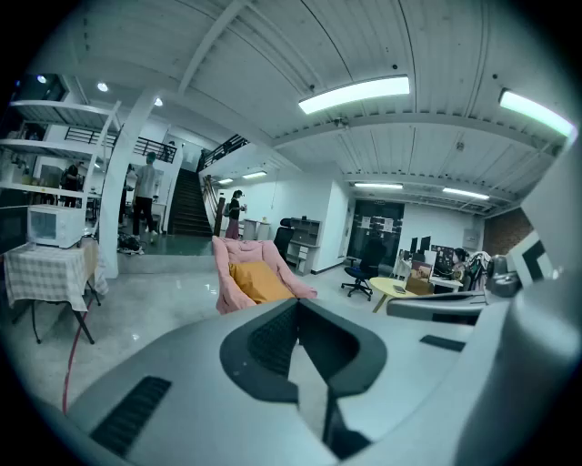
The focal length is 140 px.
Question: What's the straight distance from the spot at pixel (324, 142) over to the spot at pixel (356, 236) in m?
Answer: 3.75

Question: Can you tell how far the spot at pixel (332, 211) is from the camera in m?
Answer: 3.39

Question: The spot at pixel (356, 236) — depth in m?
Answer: 5.07

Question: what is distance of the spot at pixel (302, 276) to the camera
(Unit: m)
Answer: 2.98

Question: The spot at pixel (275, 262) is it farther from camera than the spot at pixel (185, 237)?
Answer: no

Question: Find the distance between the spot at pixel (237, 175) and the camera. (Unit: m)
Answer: 4.95

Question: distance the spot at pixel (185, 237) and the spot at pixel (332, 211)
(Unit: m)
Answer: 3.85

